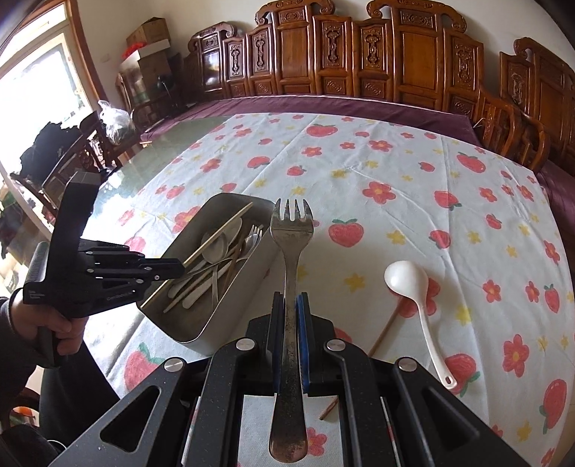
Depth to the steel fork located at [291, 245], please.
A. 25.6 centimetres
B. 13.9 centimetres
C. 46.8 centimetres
B
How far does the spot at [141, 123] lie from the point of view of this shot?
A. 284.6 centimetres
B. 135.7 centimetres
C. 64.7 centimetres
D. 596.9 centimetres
B
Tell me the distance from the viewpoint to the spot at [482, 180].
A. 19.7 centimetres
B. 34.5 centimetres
B
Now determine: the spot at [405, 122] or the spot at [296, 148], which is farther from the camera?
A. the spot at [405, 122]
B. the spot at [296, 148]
A
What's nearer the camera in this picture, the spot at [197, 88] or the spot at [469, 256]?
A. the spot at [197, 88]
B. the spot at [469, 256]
B
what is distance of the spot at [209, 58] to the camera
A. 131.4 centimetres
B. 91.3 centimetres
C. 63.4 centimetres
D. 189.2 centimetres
A
